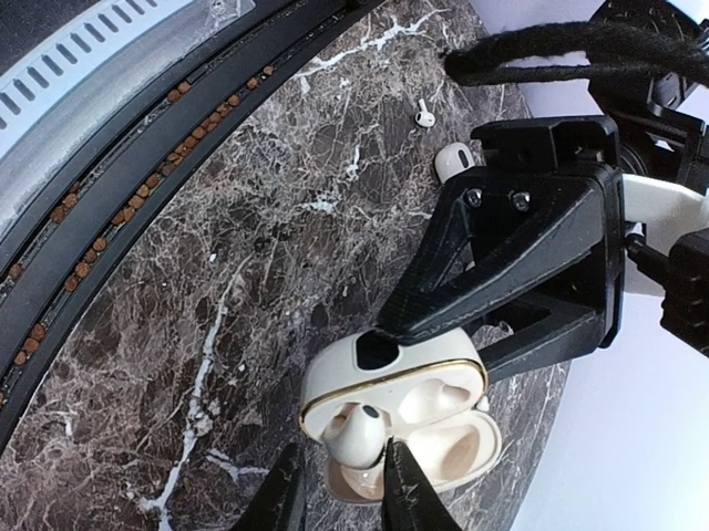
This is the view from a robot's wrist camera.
From the camera's viewpoint, the farther of the spot at pixel <243, 179> and the spot at pixel <485, 168> is the spot at pixel <243, 179>.
The range from the camera to the spot at pixel <298, 166> is 25.7cm.
The spot at pixel <317, 502> has a depth from the camera of 26.0cm.
The spot at pixel <547, 441> and the spot at pixel <64, 337> differ in depth, and the closer of them is the spot at pixel <64, 337>.
